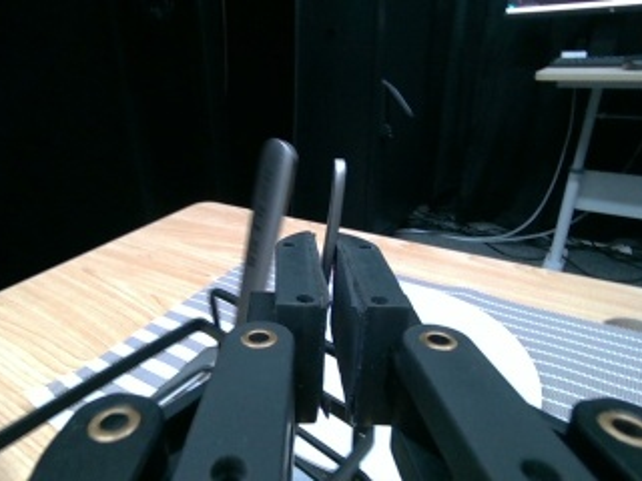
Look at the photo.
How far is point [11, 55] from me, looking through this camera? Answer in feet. 3.1 ft
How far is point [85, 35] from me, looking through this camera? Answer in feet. 3.6 ft
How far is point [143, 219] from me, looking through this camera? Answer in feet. 4.6 ft
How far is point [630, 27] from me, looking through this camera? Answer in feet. 5.0 ft
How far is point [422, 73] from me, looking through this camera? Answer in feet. 5.9 ft
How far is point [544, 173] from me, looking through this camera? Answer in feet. 6.0 ft
